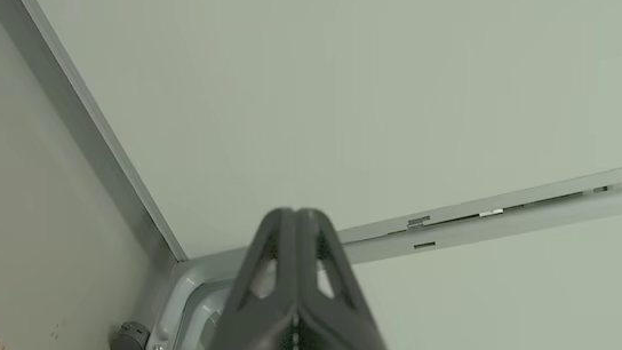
Report the depth value at pixel x=56, y=136. Measure in m.
Answer:
0.811 m
Report the depth value at pixel x=479, y=64. Measure in m.
Answer:
0.746 m
Report the depth value at pixel x=264, y=71. Measure in m.
Answer:
0.762 m
Report the depth value at pixel x=94, y=122. Measure in m.
Answer:
0.879 m
Report the depth value at pixel x=573, y=93. Measure in m.
Answer:
0.764 m
Report the depth value at pixel x=523, y=279. Measure in m.
Answer:
0.941 m
